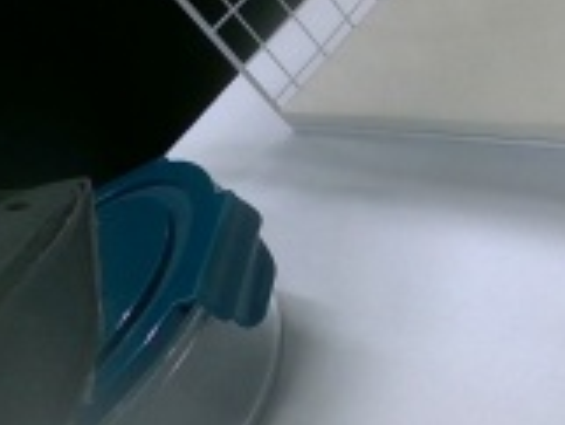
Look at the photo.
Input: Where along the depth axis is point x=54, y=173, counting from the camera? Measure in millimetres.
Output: 1245 mm.
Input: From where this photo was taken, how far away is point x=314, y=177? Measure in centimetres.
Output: I'd say 37.3 cm.
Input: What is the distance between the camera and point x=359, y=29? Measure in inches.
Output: Point x=359, y=29 sits about 16.9 in away.
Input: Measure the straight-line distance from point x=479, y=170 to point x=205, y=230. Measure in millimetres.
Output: I get 112 mm.
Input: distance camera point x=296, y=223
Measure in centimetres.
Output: Depth: 35.4 cm.
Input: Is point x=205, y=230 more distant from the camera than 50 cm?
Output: no
